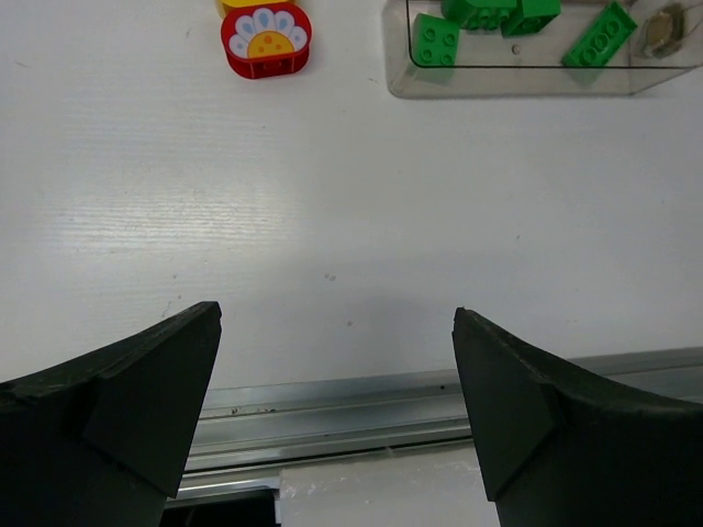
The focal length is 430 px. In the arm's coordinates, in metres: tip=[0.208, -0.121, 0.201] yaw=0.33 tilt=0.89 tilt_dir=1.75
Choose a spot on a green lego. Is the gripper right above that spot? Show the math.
Green lego: pixel (613, 26)
Spot straight below the gripper: (299, 287)
Gap right in the picture ≈ 0.261 m
Gap up in the picture ≈ 0.220 m
Picture right, in the arm's axes = (cos(yaw), sin(yaw)) = (cos(0.33), sin(0.33)) = (0.946, 0.324)
Picture up, in the arm's axes = (-sin(yaw), cos(yaw)) = (-0.324, 0.946)
Move = gap right × picture right + gap up × picture up = 0.261 × (0.946, 0.324) + 0.220 × (-0.324, 0.946) = (0.176, 0.293) m
Target = tip + move = (0.208, -0.121) + (0.176, 0.293) = (0.384, 0.172) m
Length of the move = √(0.176² + 0.293²) = 0.342 m
Lined up (within 0.02 m)? 0.342 ≥ 0.02, so no
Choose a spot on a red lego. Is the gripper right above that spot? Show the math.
Red lego: pixel (267, 37)
Spot straight below the gripper: (299, 287)
Gap right in the picture ≈ -0.026 m
Gap up in the picture ≈ 0.174 m
Picture right, in the arm's axes = (cos(yaw), sin(yaw)) = (cos(0.33), sin(0.33)) = (0.946, 0.324)
Picture up, in the arm's axes = (-sin(yaw), cos(yaw)) = (-0.324, 0.946)
Move = gap right × picture right + gap up × picture up = -0.026 × (0.946, 0.324) + 0.174 × (-0.324, 0.946) = (-0.081, 0.156) m
Target = tip + move = (0.208, -0.121) + (-0.081, 0.156) = (0.127, 0.035) m
Length of the move = √((-0.081)² + 0.156²) = 0.176 m
Lined up (within 0.02 m)? 0.176 ≥ 0.02, so no
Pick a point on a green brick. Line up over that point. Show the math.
Green brick: pixel (475, 15)
Spot straight below the gripper: (299, 287)
Gap right in the picture ≈ 0.130 m
Gap up in the picture ≈ 0.210 m
Picture right, in the arm's axes = (cos(yaw), sin(yaw)) = (cos(0.33), sin(0.33)) = (0.946, 0.324)
Picture up, in the arm's axes = (-sin(yaw), cos(yaw)) = (-0.324, 0.946)
Move = gap right × picture right + gap up × picture up = 0.130 × (0.946, 0.324) + 0.210 × (-0.324, 0.946) = (0.055, 0.241) m
Target = tip + move = (0.208, -0.121) + (0.055, 0.241) = (0.263, 0.120) m
Length of the move = √(0.055² + 0.241²) = 0.247 m
Lined up before the move (within 0.02 m)? 0.247 ≥ 0.02, so no
